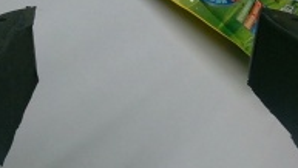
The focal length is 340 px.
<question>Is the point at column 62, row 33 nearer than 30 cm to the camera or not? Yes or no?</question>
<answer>yes</answer>
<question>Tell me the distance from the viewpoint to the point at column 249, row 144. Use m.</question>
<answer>I'd say 0.215 m.</answer>
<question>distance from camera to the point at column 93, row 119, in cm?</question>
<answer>The point at column 93, row 119 sits about 18.7 cm away.</answer>
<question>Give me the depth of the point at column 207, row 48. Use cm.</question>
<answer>About 24.5 cm from the camera.</answer>
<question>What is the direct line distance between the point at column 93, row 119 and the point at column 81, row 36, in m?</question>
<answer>Estimated: 0.058 m.</answer>
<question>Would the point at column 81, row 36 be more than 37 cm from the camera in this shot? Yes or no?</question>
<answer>no</answer>
